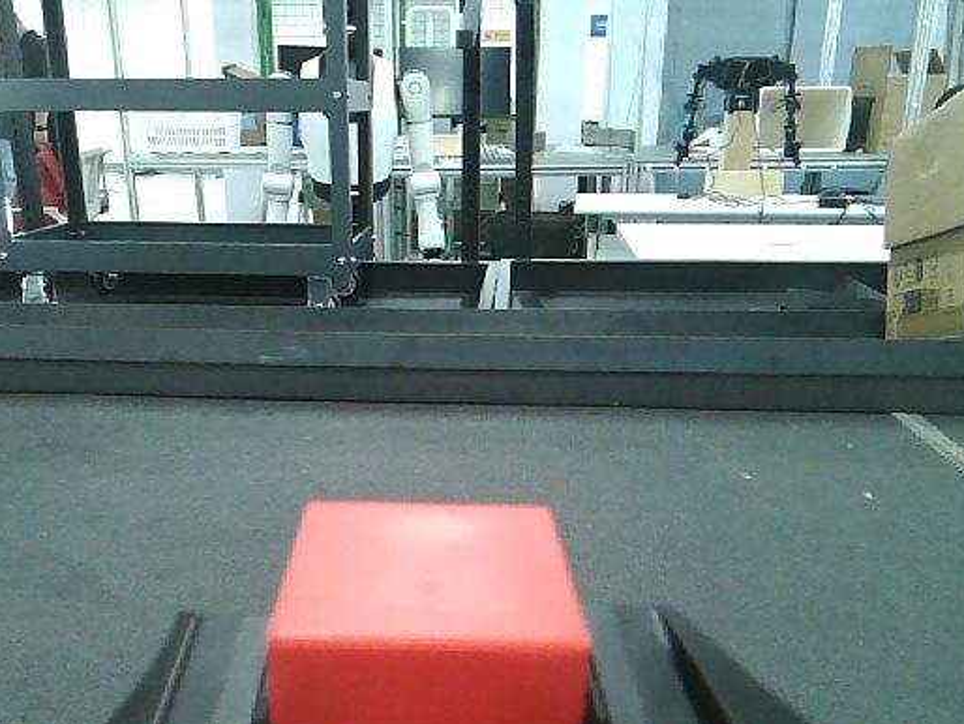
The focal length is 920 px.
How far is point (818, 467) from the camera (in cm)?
81.5
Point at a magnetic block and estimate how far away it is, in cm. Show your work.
Location: (428, 636)
Opposite edges: (268, 692), (585, 700)
Span in the image = sqrt((585 - 268)**2 + (700 - 692)**2) = 317 px
Actual span ~ 3.2 cm
Distance from the camera = focal length * actual span / span in the image = 920 * 3.2 / 317 = 9.3 cm
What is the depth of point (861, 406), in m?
0.931
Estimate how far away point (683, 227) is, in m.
2.448
